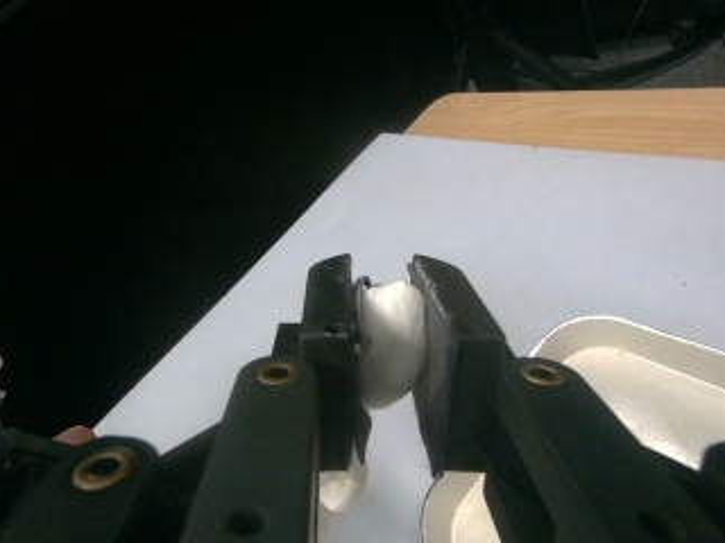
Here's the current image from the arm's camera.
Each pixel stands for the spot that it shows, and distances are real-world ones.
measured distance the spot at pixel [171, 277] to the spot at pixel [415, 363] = 88.1 cm
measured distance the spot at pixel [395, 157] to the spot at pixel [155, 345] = 63.5 cm
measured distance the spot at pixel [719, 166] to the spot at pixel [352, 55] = 88.7 cm
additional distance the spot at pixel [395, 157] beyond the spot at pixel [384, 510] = 24.3 cm
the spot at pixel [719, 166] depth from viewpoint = 30.4 cm
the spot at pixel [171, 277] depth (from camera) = 89.3 cm
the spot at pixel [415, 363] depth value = 9.1 cm
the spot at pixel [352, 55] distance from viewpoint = 105.8 cm
